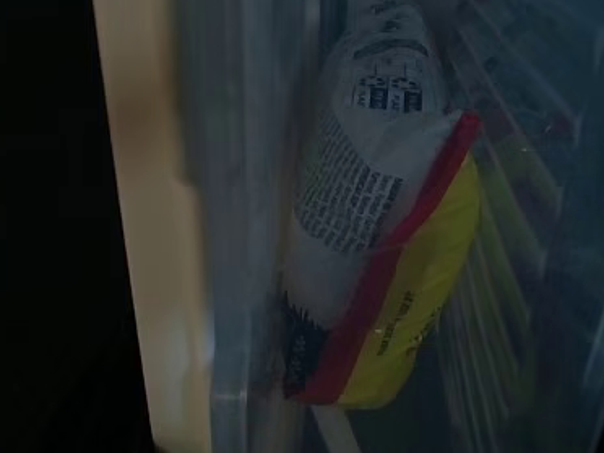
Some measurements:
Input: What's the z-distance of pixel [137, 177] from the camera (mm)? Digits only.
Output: 69
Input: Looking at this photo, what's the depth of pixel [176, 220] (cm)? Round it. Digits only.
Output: 7
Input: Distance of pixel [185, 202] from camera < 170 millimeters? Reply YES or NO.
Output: YES.
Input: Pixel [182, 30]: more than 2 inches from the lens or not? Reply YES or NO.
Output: YES.
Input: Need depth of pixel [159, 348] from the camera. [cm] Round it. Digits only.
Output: 7
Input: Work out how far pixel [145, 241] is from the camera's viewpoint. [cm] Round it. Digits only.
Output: 7
